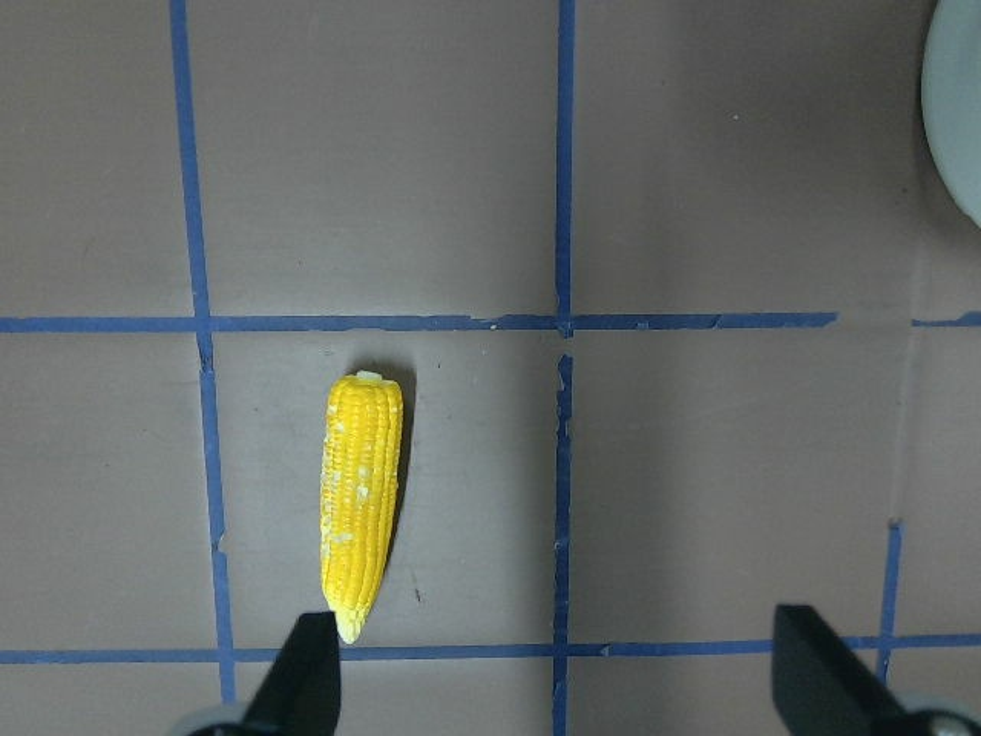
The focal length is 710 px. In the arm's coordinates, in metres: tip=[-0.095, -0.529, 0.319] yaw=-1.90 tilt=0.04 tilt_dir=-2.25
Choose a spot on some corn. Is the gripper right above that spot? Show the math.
Corn: at (359, 474)
Where the gripper would land: (499, 395)
Error right in the image ≈ -0.088 m
Error up in the image ≈ -0.039 m
Image right, in the arm's axes = (cos(yaw), sin(yaw)) = (cos(-1.90), sin(-1.90)) = (-0.323, -0.946)
Image up, in the arm's axes = (-sin(yaw), cos(yaw)) = (0.946, -0.323)
Move = error right * image right + error up * image up = -0.088 * (-0.323, -0.946) + (-0.039) * (0.946, -0.323) = (-0.008, 0.096) m
Goal = tip + move = (-0.095, -0.529) + (-0.008, 0.096) = (-0.103, -0.433) m
Length of the move = sqrt((-0.008)^2 + 0.096^2) = 0.096 m
Lined up (within 0.02 m)? 0.096 >= 0.02, so no
